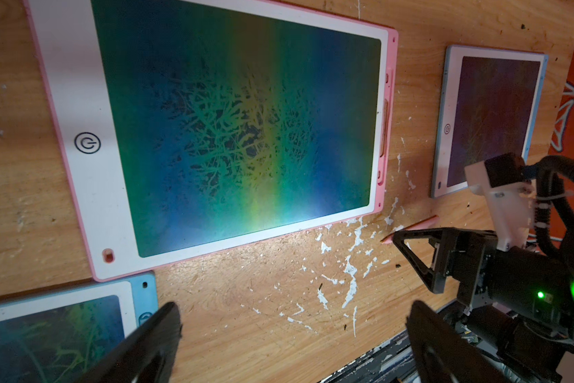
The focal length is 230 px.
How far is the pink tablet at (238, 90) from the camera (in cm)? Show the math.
Real size ≈ 29.2 cm
Edges: (58, 134), (396, 52)
Apparent size = √((396 − 58)² + (134 − 52)²) = 348 px
Depth = focal length × real size ÷ apparent size = 230 × 29.2 ÷ 348 = 19.3 cm
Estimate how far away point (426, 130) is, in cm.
29.9
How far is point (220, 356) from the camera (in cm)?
22.9
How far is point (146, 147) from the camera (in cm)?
16.2
